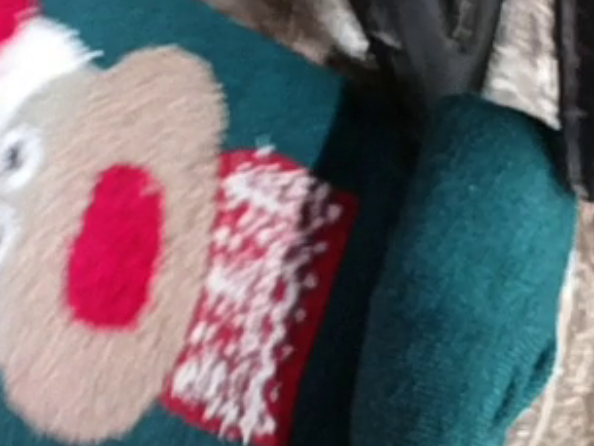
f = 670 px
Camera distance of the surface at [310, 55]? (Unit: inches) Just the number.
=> 4.1
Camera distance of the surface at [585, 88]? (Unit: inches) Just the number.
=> 2.6
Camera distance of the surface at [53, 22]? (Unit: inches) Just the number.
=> 3.5
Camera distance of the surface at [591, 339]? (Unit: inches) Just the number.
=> 4.9
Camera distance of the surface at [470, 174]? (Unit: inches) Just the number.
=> 3.4
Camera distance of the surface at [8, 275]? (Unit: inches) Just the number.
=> 3.4
